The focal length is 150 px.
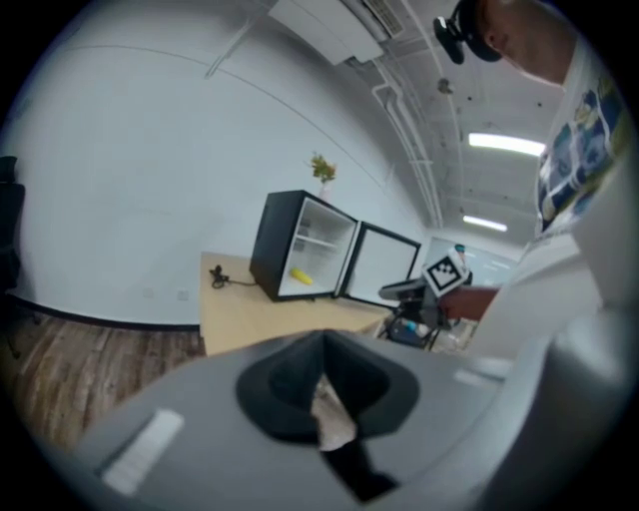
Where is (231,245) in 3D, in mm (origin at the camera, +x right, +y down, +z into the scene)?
(-703, -81, 1076)

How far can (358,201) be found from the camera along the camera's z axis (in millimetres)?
2006

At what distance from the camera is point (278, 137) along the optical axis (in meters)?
1.071

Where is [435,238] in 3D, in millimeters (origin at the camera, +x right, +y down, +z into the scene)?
(4347, -655, 4878)

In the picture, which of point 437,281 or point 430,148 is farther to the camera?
point 430,148

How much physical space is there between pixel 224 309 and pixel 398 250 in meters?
0.905

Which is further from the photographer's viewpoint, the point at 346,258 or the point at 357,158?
the point at 357,158

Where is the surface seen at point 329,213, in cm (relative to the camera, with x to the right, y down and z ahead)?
(4.4, -20.4, 70.7)

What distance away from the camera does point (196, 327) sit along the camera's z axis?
3.272 feet

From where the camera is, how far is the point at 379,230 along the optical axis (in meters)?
0.805

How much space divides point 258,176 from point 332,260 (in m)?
0.901

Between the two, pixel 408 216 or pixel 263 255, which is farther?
pixel 408 216

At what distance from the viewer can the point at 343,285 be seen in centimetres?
83.7

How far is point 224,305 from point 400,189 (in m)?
3.575

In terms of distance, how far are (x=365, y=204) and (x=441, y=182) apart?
10.753 ft

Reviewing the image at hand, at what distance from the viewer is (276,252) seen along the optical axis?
2.024 feet

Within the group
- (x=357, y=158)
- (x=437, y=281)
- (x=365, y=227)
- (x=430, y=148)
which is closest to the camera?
(x=437, y=281)

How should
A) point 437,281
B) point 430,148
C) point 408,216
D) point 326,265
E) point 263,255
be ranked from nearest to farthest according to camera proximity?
point 437,281 → point 263,255 → point 326,265 → point 430,148 → point 408,216

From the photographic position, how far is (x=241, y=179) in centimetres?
99.7

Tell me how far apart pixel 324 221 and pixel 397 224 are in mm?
2804

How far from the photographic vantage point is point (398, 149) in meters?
2.487

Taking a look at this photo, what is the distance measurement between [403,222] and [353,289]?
3.305 meters

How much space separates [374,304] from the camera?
829mm
